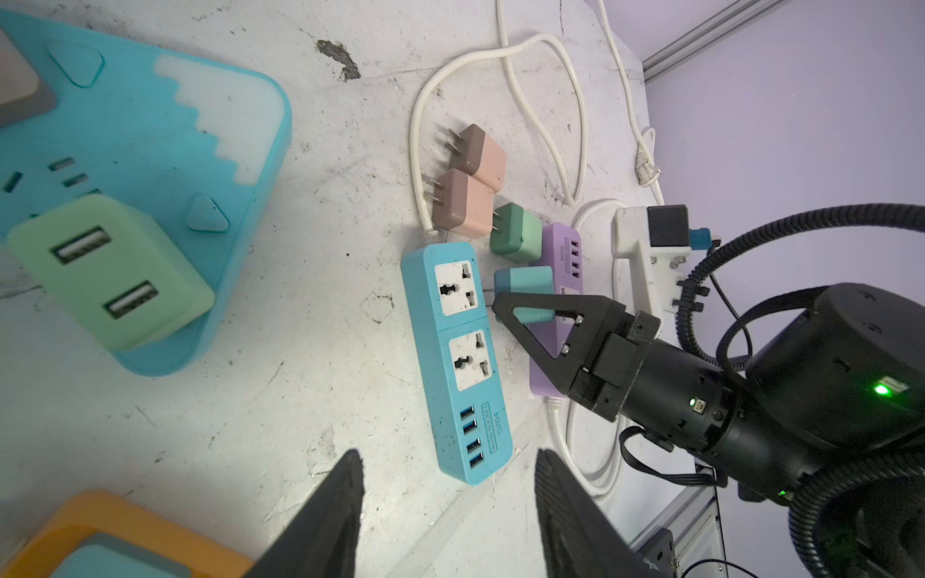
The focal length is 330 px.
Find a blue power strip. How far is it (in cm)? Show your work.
Location: (455, 360)
Edge pixels: (421, 371), (495, 356)
Span in pixels = √((495 - 421)² + (371 - 356)²) = 76 px
Physical span ≈ 5.6 cm
Depth = focal length × physical span / span in pixels = 330 × 5.6 / 76 = 24.3 cm
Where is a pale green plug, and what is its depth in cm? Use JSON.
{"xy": [110, 270], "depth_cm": 9.4}
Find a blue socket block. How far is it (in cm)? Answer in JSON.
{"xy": [150, 125], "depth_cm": 13.4}
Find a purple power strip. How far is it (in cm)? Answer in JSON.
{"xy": [562, 244], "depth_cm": 32.7}
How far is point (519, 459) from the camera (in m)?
0.29
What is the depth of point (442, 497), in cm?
24.1
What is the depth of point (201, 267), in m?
0.14
